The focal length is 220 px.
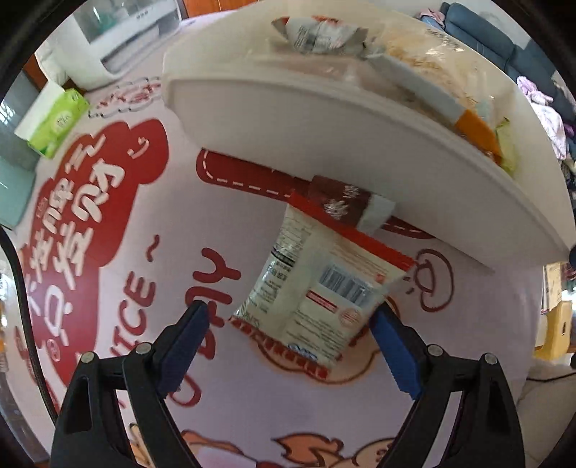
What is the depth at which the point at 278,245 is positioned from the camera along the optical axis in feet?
0.356

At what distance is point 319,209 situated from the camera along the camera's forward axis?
0.103 metres

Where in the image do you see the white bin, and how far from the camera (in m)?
[360, 144], 0.089 m

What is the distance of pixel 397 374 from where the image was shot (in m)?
0.073

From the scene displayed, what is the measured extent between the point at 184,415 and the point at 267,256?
132 mm

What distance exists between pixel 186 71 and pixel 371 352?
0.189 m

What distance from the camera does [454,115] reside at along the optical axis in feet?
0.325

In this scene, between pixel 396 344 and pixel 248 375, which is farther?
pixel 248 375

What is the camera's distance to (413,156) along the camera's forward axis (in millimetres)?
78

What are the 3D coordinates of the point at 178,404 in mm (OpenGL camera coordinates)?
(-76, -113, -112)

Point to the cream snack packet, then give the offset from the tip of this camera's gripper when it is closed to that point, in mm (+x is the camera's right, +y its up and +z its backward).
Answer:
(316, 288), offset (15, 14, 27)

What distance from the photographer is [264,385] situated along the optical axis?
0.117m

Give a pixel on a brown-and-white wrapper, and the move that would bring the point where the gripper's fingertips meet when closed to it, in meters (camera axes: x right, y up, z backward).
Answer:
[342,203], offset (0.032, 0.058, 0.006)

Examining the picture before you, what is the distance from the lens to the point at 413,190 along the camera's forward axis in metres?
0.101

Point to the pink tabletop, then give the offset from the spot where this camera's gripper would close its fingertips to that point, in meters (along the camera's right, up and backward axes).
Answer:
[252,406], offset (-0.022, -0.069, 0.018)

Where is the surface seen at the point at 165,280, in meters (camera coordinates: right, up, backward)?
(-0.084, -0.025, -0.136)

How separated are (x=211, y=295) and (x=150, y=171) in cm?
12.5

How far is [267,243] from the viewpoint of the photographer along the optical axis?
0.141 m

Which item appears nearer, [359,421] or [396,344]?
[396,344]

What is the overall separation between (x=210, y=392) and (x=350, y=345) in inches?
3.78

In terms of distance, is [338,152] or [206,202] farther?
[206,202]
